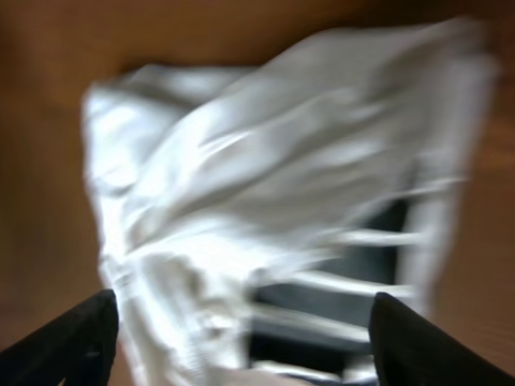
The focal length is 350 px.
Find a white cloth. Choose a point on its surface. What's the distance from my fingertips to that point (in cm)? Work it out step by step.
Where the fingertips would meet: pixel (244, 319), depth ≈ 9.5 cm
White cloth: pixel (246, 159), depth ≈ 19.4 cm
Forward = object depth - fingertip depth = 19.4 - 9.5 = 9.9 cm
Right of the fingertips ≈ 0.1 cm
Down from the fingertips ≈ -5.3 cm
Total distance = sqrt(forward^2 + right^2 + down^2) = sqrt(9.9^2 + 0.1^2 + (-5.3)^2) = 11.2 cm
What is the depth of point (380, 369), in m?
0.088
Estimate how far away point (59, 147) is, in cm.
27.4
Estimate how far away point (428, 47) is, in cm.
18.3
